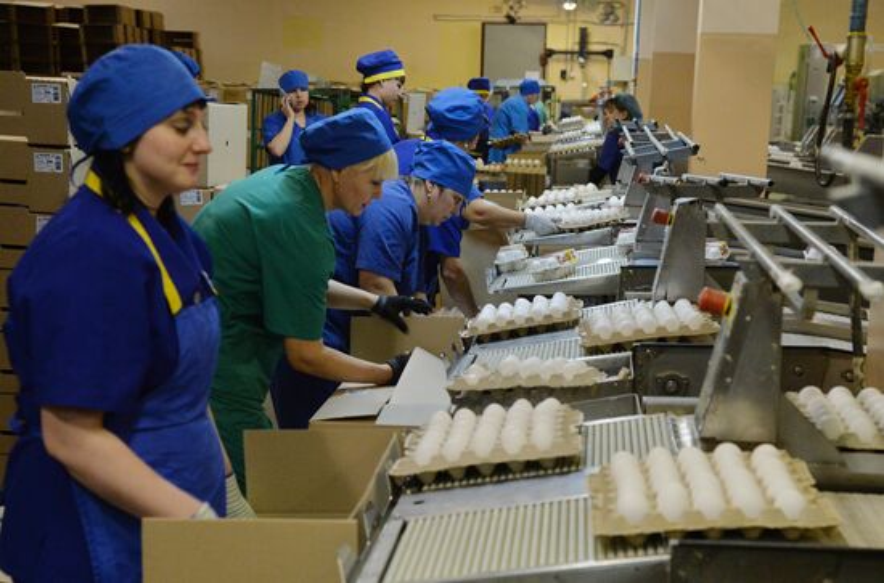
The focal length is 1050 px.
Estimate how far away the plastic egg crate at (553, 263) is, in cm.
405.5
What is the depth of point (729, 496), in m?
1.498
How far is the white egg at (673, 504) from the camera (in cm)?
147.9
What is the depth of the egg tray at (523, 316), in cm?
318.4
